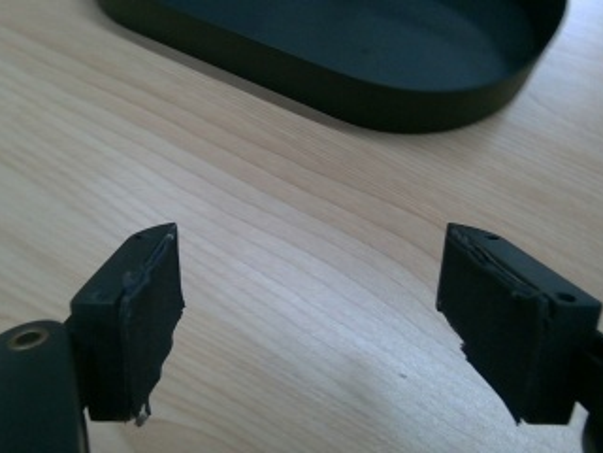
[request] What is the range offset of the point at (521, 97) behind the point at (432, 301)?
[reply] 2.0 inches
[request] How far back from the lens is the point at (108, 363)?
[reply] 2.6 inches
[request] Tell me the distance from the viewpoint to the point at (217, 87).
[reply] 8.8 inches
